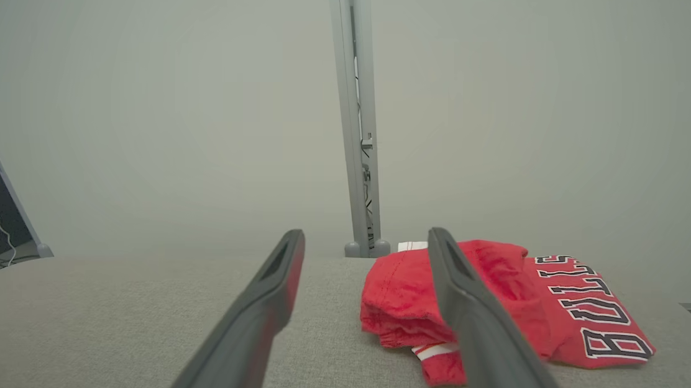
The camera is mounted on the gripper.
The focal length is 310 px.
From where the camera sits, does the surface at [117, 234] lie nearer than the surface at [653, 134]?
No.
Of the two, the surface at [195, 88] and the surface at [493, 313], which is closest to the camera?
The surface at [493, 313].
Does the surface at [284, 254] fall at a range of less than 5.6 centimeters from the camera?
No.
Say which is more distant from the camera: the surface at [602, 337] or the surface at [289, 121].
The surface at [289, 121].
